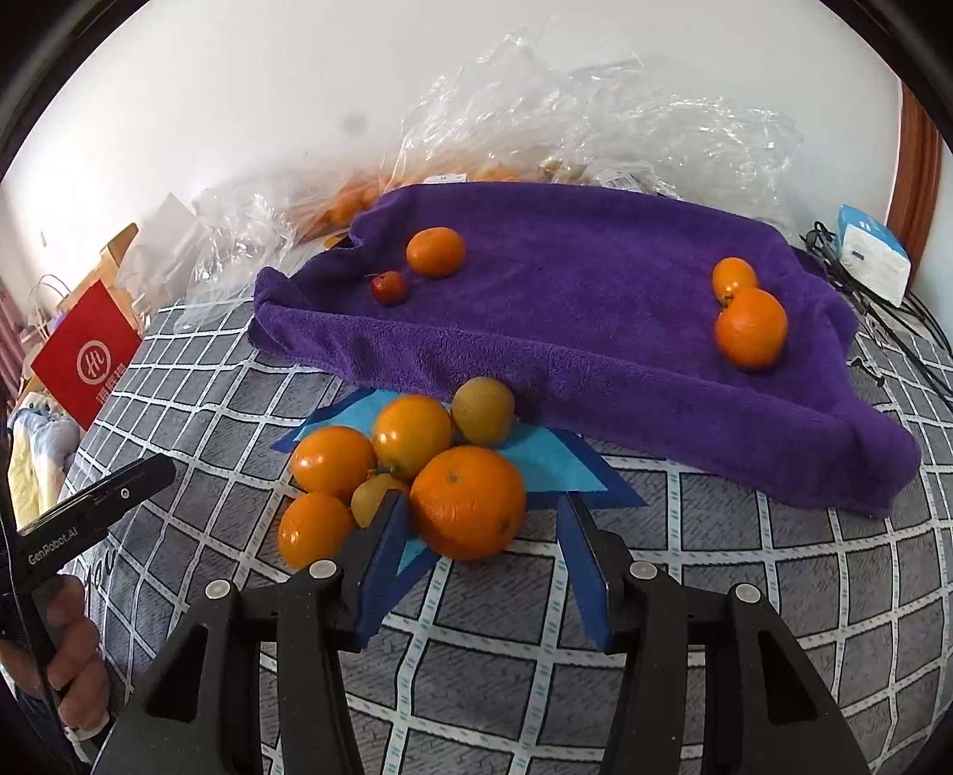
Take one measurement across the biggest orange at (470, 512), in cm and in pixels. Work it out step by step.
True size ≈ 3.9 cm
Edges: (456, 446), (481, 559)
Size in pixels = √((481 − 456)² + (559 − 446)²) = 116 px
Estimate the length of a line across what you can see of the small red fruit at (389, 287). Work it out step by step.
True size ≈ 2.4 cm
Edges: (371, 294), (407, 282)
Size in pixels = √((407 − 371)² + (294 − 282)²) = 38 px
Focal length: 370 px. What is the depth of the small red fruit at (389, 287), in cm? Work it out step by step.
Distance = focal length × true size / size in pixels = 370 × 2.4 / 38 = 23.4 cm
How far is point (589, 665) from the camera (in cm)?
9.4
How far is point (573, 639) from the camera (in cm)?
10.1
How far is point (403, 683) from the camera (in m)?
0.095
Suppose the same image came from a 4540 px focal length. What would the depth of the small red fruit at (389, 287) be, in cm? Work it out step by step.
Distance = focal length × true size / size in pixels = 4540 × 2.4 / 38 = 286.7 cm
